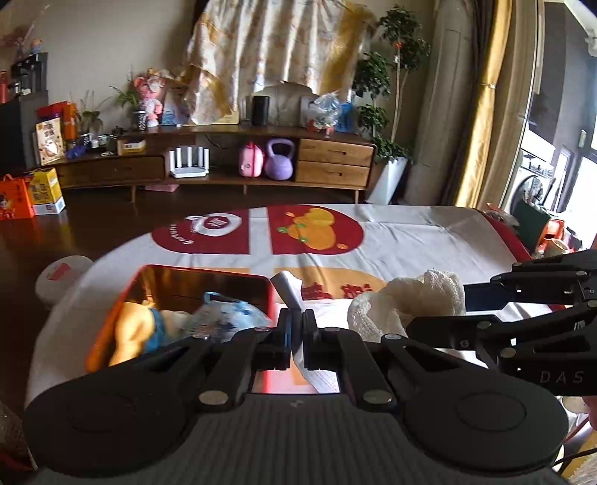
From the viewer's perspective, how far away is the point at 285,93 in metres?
1.75

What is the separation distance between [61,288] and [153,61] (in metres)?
1.59

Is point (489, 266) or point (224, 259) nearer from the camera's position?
point (224, 259)

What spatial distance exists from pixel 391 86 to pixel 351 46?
15.48 inches

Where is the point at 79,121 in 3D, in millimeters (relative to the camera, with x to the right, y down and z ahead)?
(-1623, -957, 1461)

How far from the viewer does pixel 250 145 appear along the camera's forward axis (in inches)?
65.61

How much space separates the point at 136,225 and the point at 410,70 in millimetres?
2045

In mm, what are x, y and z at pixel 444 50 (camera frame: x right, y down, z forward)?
(1021, -1362, 1356)

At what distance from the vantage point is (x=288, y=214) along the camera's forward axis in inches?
25.34

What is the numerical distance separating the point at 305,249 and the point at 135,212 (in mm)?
1470

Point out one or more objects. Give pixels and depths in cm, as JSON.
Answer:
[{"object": "red tin", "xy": [179, 276], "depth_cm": 35.0}]

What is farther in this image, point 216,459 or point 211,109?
point 211,109

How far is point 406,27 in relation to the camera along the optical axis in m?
1.26

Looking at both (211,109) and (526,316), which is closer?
(526,316)

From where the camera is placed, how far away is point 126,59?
52.93 inches

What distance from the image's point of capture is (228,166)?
6.097ft

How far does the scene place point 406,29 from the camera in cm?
127.5

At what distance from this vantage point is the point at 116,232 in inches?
53.71
